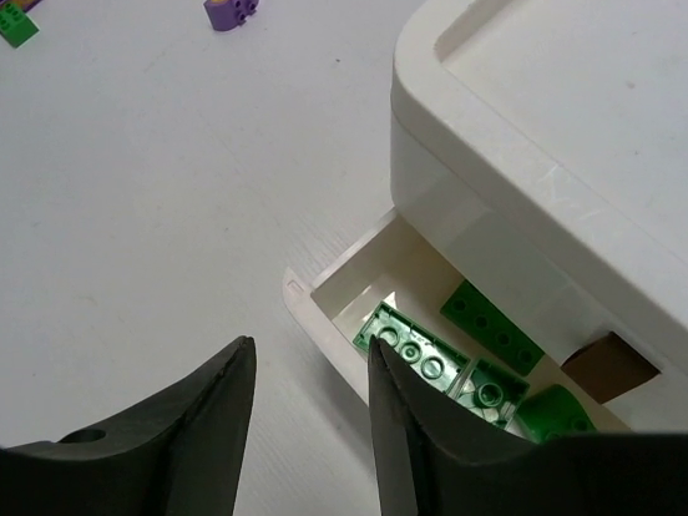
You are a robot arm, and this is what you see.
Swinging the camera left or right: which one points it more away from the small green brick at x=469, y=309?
Left.
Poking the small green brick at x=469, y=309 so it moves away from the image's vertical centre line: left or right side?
Left.
